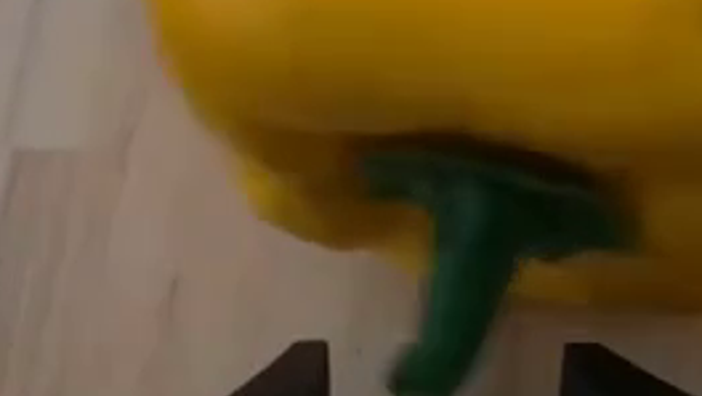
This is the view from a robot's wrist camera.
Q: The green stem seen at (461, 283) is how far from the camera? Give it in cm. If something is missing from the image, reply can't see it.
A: 8.6 centimetres
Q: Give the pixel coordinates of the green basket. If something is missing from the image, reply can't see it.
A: can't see it
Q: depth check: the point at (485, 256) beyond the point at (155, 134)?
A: no
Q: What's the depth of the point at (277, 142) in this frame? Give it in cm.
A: 7.9 centimetres
